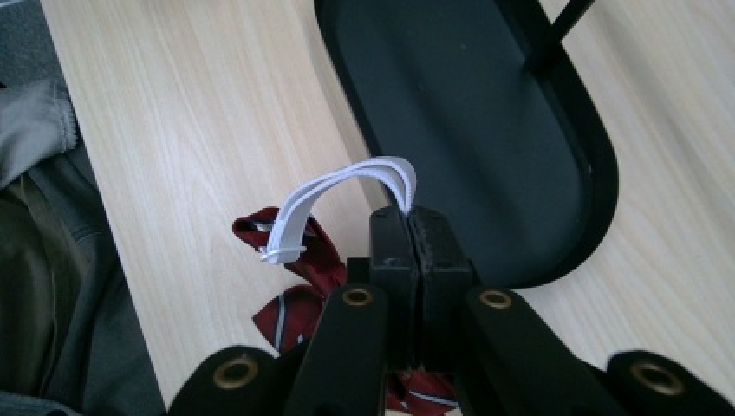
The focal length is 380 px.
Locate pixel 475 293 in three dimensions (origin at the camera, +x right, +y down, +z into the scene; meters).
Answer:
(0.021, 0.016, 0.071)

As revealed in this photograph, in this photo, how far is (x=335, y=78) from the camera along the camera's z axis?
0.295 m

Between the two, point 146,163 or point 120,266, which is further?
point 120,266

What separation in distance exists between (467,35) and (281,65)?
148 millimetres

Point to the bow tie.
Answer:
(299,252)

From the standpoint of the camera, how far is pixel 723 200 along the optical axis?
0.910 feet

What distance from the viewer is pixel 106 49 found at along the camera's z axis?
30.2cm

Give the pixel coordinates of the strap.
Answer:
(295, 214)

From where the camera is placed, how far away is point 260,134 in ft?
0.946

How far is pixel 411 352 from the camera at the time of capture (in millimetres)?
81

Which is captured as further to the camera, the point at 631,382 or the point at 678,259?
the point at 678,259

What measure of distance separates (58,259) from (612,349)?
47.6cm

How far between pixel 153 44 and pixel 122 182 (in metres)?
0.116

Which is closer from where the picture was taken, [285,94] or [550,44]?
[550,44]

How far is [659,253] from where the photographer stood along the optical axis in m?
0.271

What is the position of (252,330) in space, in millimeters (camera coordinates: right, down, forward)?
(-80, 86, 263)

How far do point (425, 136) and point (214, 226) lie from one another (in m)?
0.170

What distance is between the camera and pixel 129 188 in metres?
0.282

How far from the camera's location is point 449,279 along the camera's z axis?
0.074m
